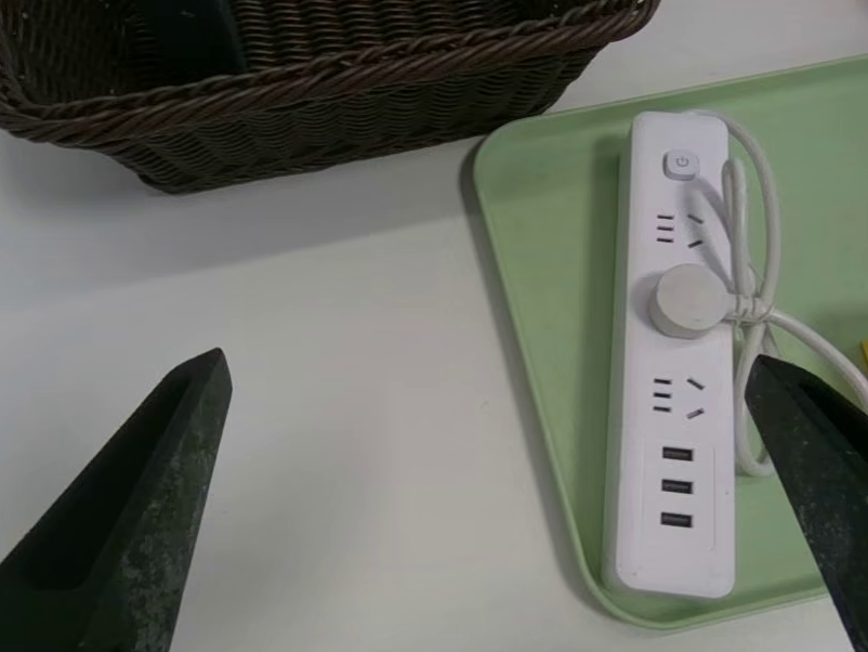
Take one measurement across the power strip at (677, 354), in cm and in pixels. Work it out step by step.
Actual size ≈ 5.1 cm
Opposite edges: (612, 353), (731, 356)
Size in pixels = √((731 − 612)² + (356 − 353)²) = 119 px
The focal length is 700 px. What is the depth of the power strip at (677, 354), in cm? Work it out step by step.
Distance = focal length × actual size / size in pixels = 700 × 5.1 / 119 = 30.0 cm
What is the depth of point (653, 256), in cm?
32.6
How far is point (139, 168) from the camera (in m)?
0.339
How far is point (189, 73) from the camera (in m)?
0.353
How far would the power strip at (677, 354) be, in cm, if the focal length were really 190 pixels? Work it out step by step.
Distance = focal length × actual size / size in pixels = 190 × 5.1 / 119 = 8.1 cm
